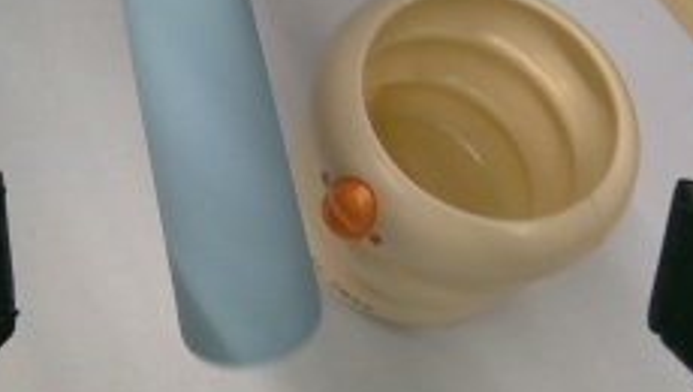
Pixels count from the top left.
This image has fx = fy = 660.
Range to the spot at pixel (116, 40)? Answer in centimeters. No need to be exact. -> 29
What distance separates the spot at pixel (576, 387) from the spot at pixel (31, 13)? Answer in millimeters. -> 285
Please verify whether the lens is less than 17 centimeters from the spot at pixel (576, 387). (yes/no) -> No
